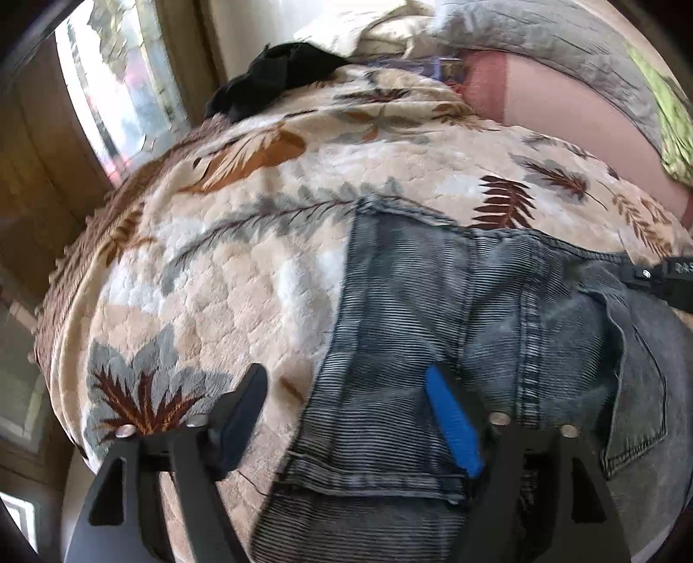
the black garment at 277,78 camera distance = 39.8 centimetres
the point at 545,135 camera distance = 35.5 centimetres
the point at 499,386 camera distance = 9.2 centimetres
